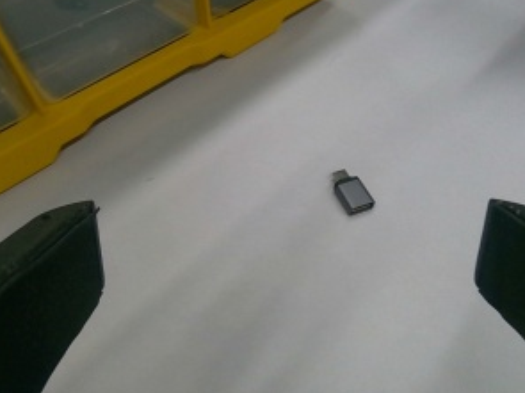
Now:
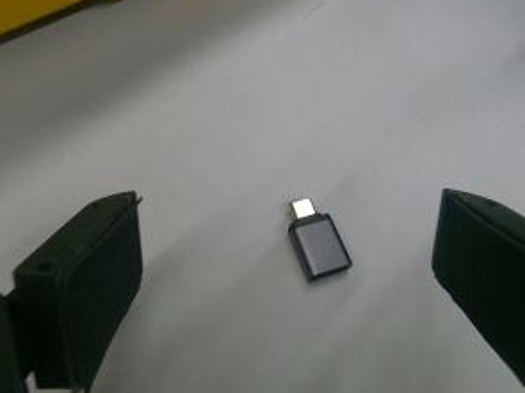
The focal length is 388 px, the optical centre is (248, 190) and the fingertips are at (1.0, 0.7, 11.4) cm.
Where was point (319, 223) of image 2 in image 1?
[351, 182]
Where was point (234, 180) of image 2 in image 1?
[296, 163]
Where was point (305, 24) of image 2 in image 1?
[329, 68]
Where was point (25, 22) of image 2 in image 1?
[153, 86]
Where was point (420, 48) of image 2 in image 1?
[411, 75]
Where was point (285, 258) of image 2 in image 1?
[333, 203]
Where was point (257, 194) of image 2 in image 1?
[310, 170]
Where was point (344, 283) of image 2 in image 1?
[371, 215]
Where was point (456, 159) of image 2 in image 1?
[441, 142]
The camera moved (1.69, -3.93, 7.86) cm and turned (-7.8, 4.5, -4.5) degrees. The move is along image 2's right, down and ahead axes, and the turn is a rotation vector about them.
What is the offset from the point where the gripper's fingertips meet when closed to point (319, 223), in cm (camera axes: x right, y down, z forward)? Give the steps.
Match in image 1: (351, 182)
Lens distortion: small
Without the rotation = (351, 182) rotated by (7.8, -4.5, 4.5) degrees = (322, 136)
Disparity in y = 136 − 223 = -87 px
Pixels from centre = 136 − 190 = -54 px
Depth = (focal length × move down − pixels from centre × move ahead) / disparity = (388 × (-3.93) − (-54) × 7.86) / (-87) = (-1524.84 − (-424.44)) / (-87) = -1100.4 / (-87) = 12.6 cm
Right of the camera = (x − centre x) × depth / focal length = (319 − 248) × 12.6 / 388 = 2.3 cm
Down from the camera = (y − centre y) × depth / focal length = (223 − 190) × 12.6 / 388 = 1.1 cm
Offset = (right, down, depth) − fingertips = (2.3, 1.1, 12.6) − (1.0, 0.7, 11.4) = (1.3, 0.4, 1.2) cm
Is that point where the fingertips would close? maybe
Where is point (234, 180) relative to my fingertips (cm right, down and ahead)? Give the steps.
Match in image 1: (296, 163)
Lens distortion: small
Without the rotation = (296, 163) rotated by (7.8, -4.5, 4.5) degrees = (270, 112)
Disparity in y = 112 − 180 = -68 px
Pixels from centre = 112 − 190 = -78 px
Depth = (focal length × move down − pixels from centre × move ahead) / disparity = (388 × (-3.93) − (-78) × 7.86) / (-68) = (-1524.84 − (-613.08)) / (-68) = -911.76 / (-68) = 13.4 cm
Right of the camera = (x − centre x) × depth / focal length = (234 − 248) × 13.4 / 388 = -0.5 cm
Down from the camera = (y − centre y) × depth / focal length = (180 − 190) × 13.4 / 388 = -0.3 cm
Offset = (right, down, depth) − fingertips = (-0.5, -0.3, 13.4) − (1.0, 0.7, 11.4) = (-1.5, -1.0, 2.0) cm
Is that point where the fingertips would close? no
